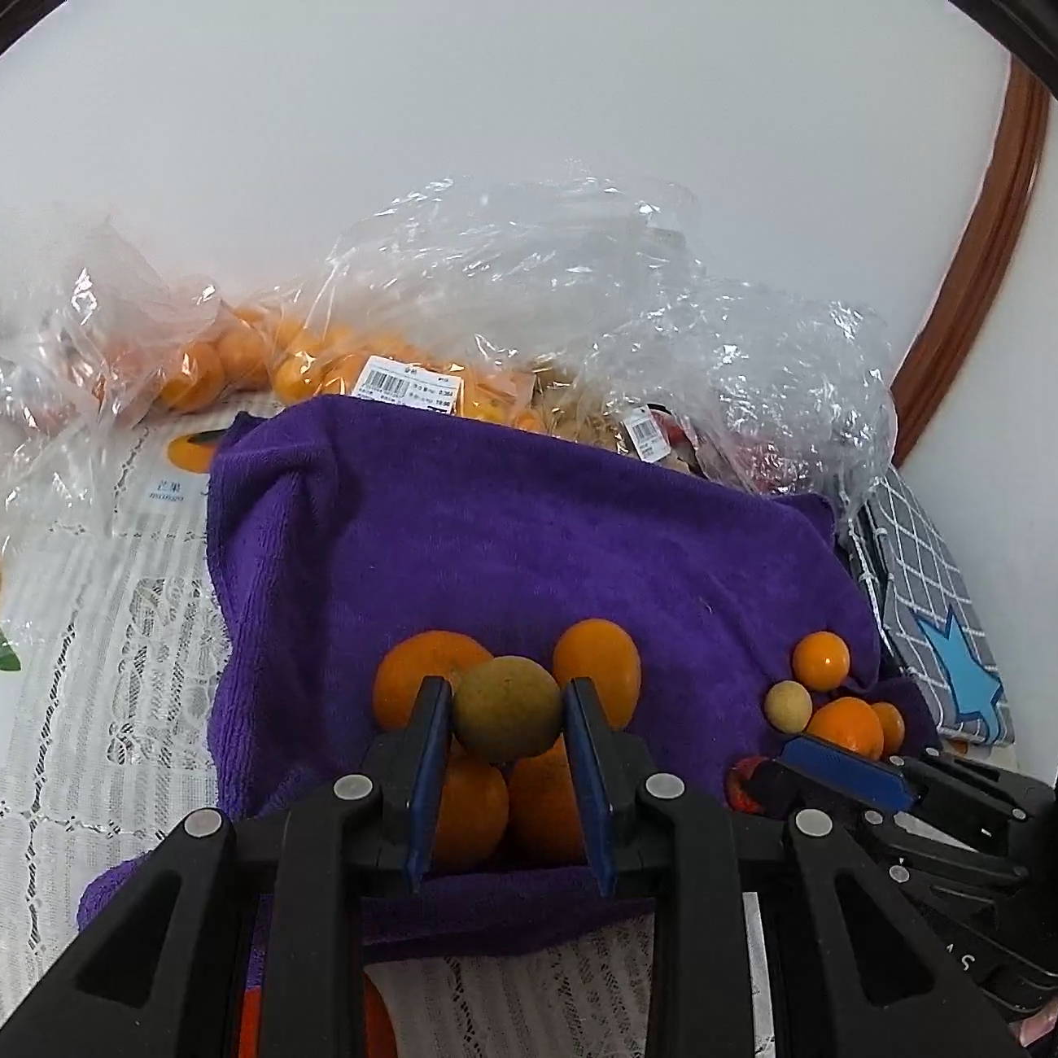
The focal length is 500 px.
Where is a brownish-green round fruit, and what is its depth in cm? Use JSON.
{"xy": [507, 710], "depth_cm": 11.1}
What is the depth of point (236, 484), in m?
0.151
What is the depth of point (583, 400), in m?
0.306
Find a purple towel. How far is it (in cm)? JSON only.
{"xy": [515, 538], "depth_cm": 23.9}
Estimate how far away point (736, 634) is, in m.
0.243
